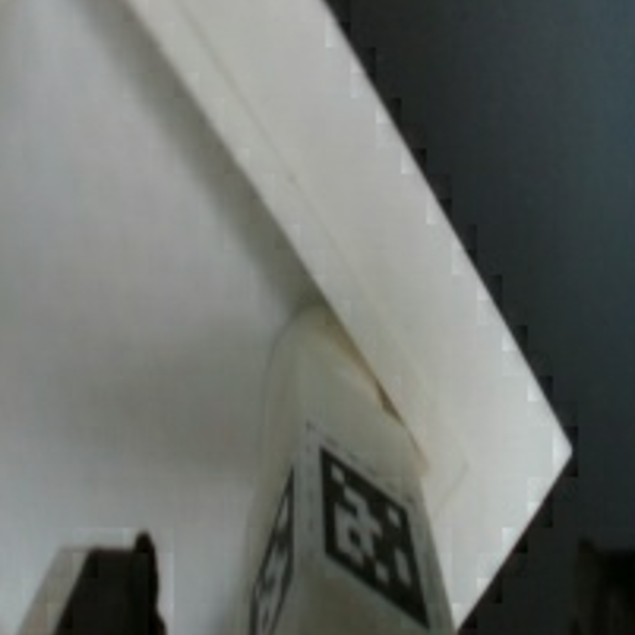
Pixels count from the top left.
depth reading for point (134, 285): 14 cm
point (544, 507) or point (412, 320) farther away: point (544, 507)
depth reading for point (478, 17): 13 cm
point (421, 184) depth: 11 cm
